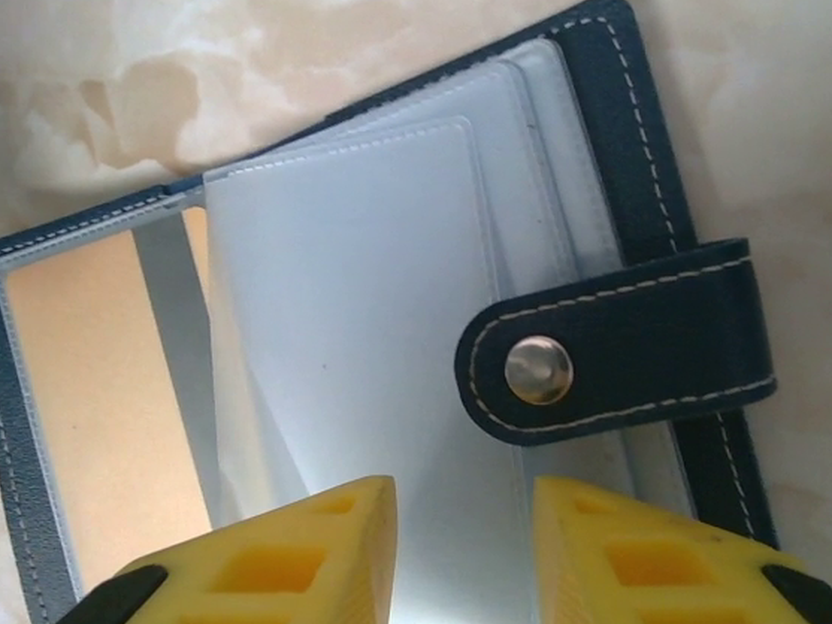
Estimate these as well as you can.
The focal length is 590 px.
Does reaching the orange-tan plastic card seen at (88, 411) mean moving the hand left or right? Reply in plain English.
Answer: Aligning the TCP with the orange-tan plastic card seen at (88, 411) requires a shift to the left.
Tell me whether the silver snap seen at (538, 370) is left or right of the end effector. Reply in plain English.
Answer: To bring the tool in line with the silver snap seen at (538, 370), nudge it right.
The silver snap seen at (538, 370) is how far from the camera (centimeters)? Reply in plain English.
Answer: From the viewpoint of this photo, the silver snap seen at (538, 370) is 8.3cm away.
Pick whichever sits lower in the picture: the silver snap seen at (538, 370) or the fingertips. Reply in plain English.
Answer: In the picture, the fingertips appear lower than the silver snap seen at (538, 370).
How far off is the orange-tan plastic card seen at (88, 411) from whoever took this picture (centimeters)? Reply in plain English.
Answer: From the look of it, the orange-tan plastic card seen at (88, 411) is 12.9cm from the camera.
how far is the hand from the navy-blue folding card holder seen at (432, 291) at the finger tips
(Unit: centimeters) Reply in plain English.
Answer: Measured at the fingertips, my distance to the navy-blue folding card holder seen at (432, 291) is 3.6cm.
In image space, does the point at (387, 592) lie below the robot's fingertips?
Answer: Yes.
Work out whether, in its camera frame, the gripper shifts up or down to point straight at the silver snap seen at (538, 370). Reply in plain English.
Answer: Per the wrist feed, pointing the jaws at the silver snap seen at (538, 370) needs a move up.
